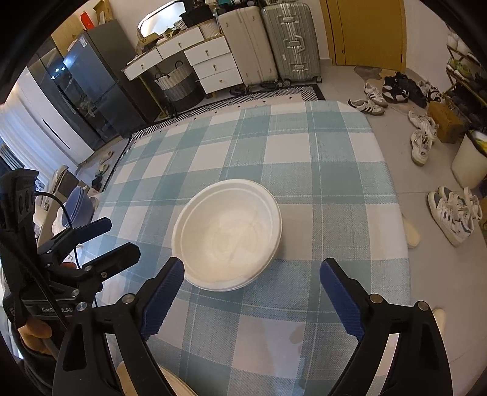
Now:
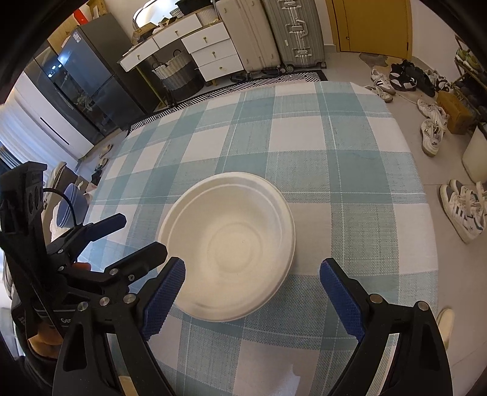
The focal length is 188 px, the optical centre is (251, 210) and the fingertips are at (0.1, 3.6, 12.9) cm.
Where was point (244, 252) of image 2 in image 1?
[241, 242]
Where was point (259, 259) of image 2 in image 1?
[253, 247]
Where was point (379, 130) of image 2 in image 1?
[358, 144]
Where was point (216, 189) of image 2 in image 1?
[220, 193]
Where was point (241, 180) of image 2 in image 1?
[241, 185]
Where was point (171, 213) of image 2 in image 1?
[183, 213]
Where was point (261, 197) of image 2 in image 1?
[257, 199]
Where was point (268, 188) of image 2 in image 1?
[262, 192]
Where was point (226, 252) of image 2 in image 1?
[227, 243]
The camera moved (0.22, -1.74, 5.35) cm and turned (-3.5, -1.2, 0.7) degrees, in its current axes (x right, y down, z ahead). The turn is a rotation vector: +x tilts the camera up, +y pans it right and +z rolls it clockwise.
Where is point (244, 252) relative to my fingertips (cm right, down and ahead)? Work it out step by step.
Match in image 1: (241, 242)
Lens distortion: small
Without the rotation = (241, 242) rotated by (3.5, 1.2, -0.7) degrees = (245, 230)
Disparity in y = 230 − 252 = -22 px
Pixels from centre = 230 − 210 = 20 px
Depth = (focal length × move down − pixels from centre × move ahead) ÷ disparity = (188 × (-1.74) − 20 × 5.35) ÷ (-22) = (-327.12 − 107) ÷ (-22) = -434.12 ÷ (-22) = 19.7 cm
Right of the camera = (x − centre x) × depth ÷ focal length = (244 − 251) × 19.7 ÷ 188 = -0.7 cm
Down from the camera = (y − centre y) × depth ÷ focal length = (252 − 210) × 19.7 ÷ 188 = 4.4 cm
From the fingertips = (right, down, depth) − fingertips = (-0.7, 4.4, 19.7) − (0.1, 3.6, 12.9) = (-0.8, 0.8, 6.8) cm
Between the fingers? no
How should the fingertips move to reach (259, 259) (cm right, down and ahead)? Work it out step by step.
Match in image 1: (253, 247)
Lens distortion: small
Without the rotation = (253, 247) rotated by (3.5, 1.2, -0.7) degrees = (257, 235)
Disparity in y = 235 − 259 = -24 px
Pixels from centre = 235 − 210 = 25 px
Depth = (focal length × move down − pixels from centre × move ahead) ÷ disparity = (188 × (-1.74) − 25 × 5.35) ÷ (-24) = (-327.12 − 133.75) ÷ (-24) = -460.87 ÷ (-24) = 19.2 cm
Right of the camera = (x − centre x) × depth ÷ focal length = (259 − 251) × 19.2 ÷ 188 = 0.8 cm
Down from the camera = (y − centre y) × depth ÷ focal length = (259 − 210) × 19.2 ÷ 188 = 5.0 cm
From the fingertips = (right, down, depth) − fingertips = (0.8, 5.0, 19.2) − (0.1, 3.6, 12.9) = (0.7, 1.4, 6.3) cm
Between the fingers? no
